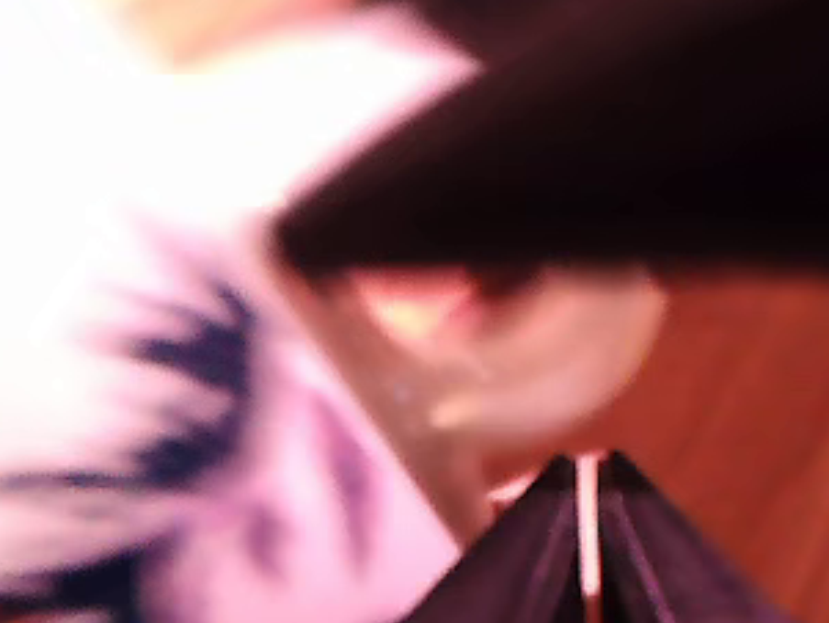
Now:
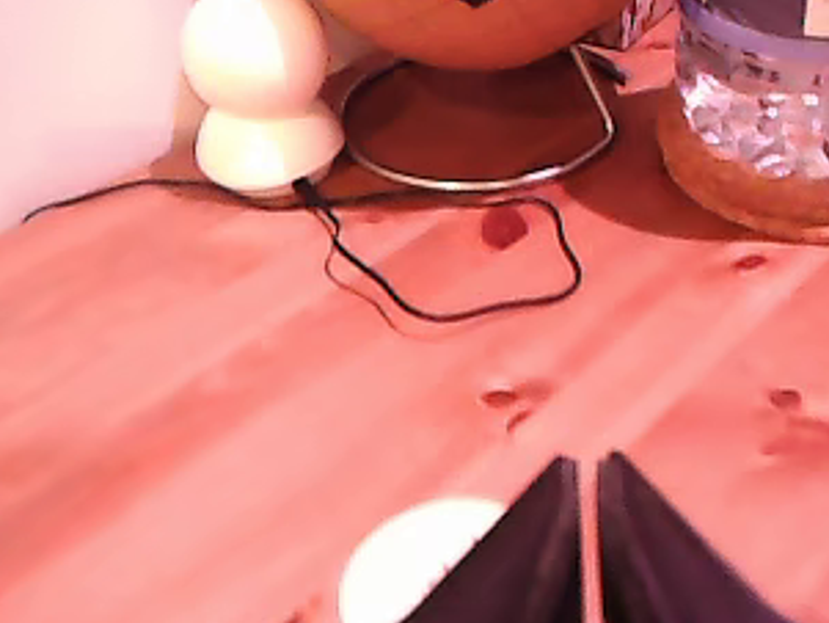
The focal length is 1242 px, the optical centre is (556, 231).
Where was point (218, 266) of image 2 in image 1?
out of view
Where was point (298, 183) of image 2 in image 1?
out of view
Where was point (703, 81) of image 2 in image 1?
out of view
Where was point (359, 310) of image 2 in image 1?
out of view
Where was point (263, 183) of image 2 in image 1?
out of view
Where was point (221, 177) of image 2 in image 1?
out of view
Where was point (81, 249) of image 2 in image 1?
out of view
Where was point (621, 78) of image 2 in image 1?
out of view
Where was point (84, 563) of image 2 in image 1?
out of view
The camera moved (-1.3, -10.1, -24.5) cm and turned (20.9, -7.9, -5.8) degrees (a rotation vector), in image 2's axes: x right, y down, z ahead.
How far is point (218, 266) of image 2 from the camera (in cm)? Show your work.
In image 1: out of view, so can't triangulate
Depth by eye ≈ 65.6 cm
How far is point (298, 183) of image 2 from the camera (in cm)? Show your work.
In image 1: out of view, so can't triangulate
Depth by eye ≈ 71.5 cm
